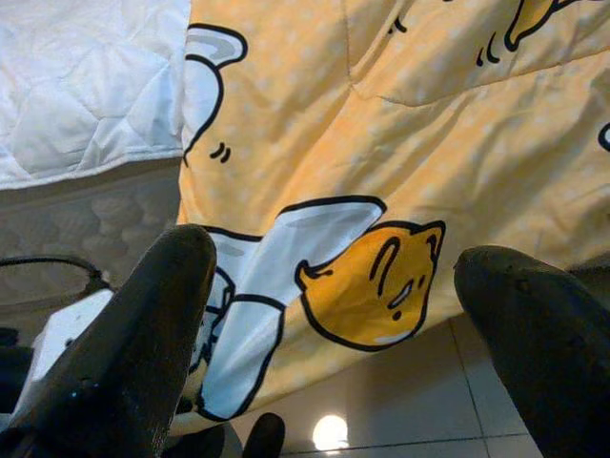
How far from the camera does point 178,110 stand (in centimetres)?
42.0

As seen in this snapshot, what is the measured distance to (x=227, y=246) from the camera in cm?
30.1

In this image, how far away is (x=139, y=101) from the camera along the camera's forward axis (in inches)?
17.14

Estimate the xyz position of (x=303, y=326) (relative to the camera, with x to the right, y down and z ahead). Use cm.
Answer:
(-0.1, 7.0, 27.1)

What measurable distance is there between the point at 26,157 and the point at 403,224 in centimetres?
46.0

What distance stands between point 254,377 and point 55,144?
37.8cm

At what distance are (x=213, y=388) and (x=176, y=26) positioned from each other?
0.416 meters

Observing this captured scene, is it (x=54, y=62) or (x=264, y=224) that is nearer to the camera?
(x=264, y=224)

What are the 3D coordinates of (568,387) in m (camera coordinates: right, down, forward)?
(0.046, 0.028, 0.067)

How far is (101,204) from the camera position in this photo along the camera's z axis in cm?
50.6

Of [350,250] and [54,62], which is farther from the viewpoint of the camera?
[54,62]

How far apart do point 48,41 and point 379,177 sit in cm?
55.0

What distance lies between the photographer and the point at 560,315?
0.067 metres

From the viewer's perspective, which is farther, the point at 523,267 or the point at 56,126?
the point at 56,126

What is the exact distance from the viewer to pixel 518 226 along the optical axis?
29.2cm

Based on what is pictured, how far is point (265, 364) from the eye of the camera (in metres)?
0.275

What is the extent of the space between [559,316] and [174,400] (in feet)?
0.241

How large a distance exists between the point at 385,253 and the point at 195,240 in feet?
0.641

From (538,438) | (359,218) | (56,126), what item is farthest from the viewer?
(56,126)

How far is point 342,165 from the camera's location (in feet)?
0.884

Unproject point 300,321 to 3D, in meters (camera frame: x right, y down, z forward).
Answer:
(-0.003, 0.066, 0.270)

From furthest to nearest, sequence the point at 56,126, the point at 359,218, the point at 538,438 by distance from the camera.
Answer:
1. the point at 56,126
2. the point at 359,218
3. the point at 538,438

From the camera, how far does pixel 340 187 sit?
0.877ft
